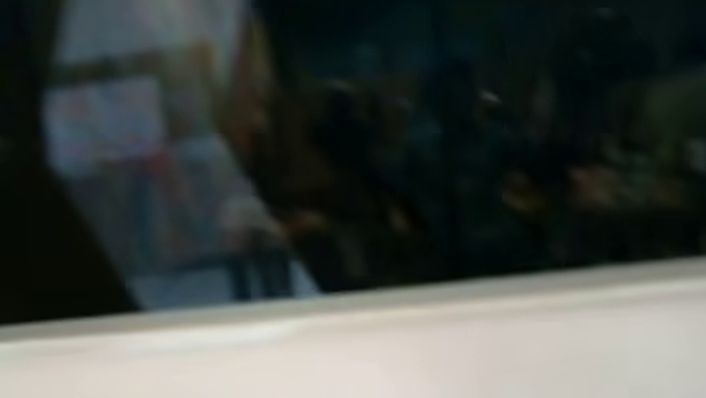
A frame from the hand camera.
<question>So how far away from us is the point at (x=330, y=316) in this picture (centimeters)?</question>
<answer>Approximately 70.6 centimetres.</answer>
<question>How much distance lies between the point at (x=320, y=8) and the point at (x=661, y=114), point to point (centimeters)?</question>
<answer>38.0 centimetres</answer>
<question>What's the distance from my viewpoint to the point at (x=661, y=67) (centimeters)?</question>
<answer>Roughly 72.9 centimetres.</answer>
<question>Along the viewing direction, how far away is the point at (x=661, y=114) (centimeters)?</question>
<answer>It's about 73.7 centimetres away.</answer>
<question>Distance of the point at (x=320, y=8) from camera < 90 centimetres?</question>
<answer>yep</answer>
<question>What depth does the camera see the point at (x=699, y=10) at (centimeters)?</question>
<answer>Close to 72.1 centimetres.</answer>
<question>Looking at this photo, what's the depth of the point at (x=79, y=322) (centimeters)?</question>
<answer>73.0 centimetres from the camera.</answer>
